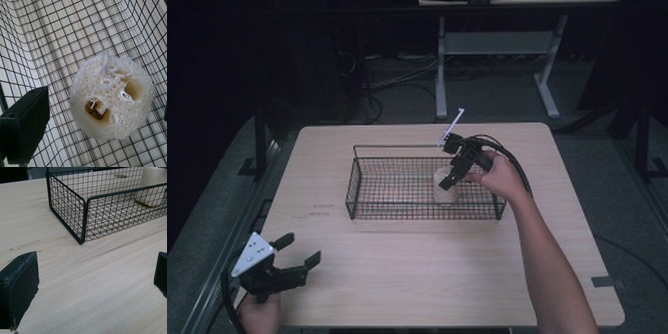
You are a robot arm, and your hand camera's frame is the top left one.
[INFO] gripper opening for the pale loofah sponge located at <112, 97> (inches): 2.3
